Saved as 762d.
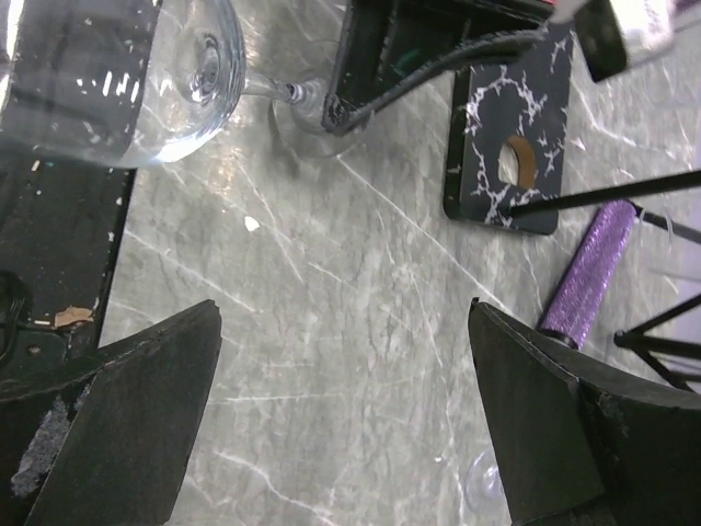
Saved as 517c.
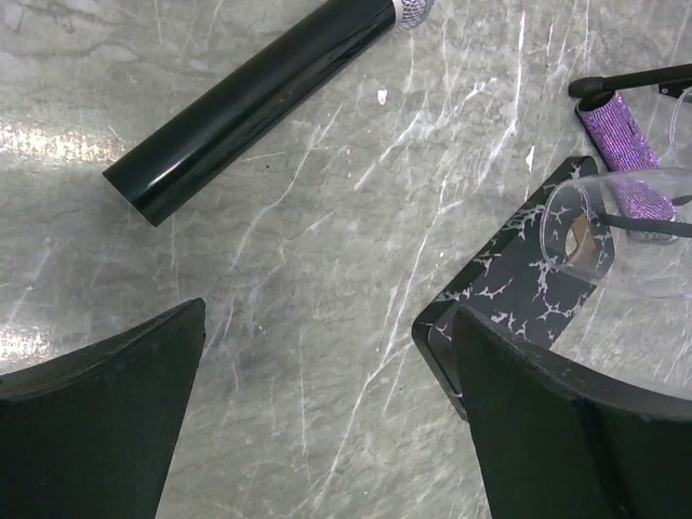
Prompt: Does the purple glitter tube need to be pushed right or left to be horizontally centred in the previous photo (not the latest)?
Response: left

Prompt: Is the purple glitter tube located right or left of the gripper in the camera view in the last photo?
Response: right

